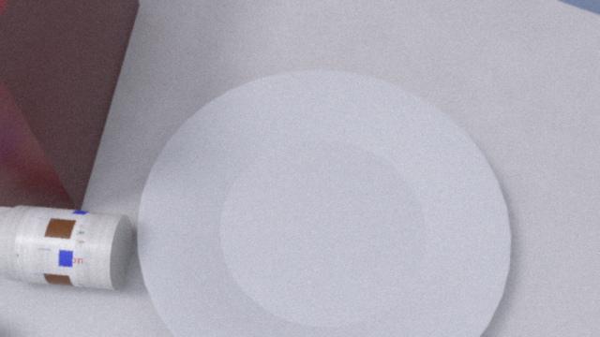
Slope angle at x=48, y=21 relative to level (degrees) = 90
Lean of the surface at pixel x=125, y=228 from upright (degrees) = 0
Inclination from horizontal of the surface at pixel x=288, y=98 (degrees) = 18
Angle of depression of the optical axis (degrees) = 59
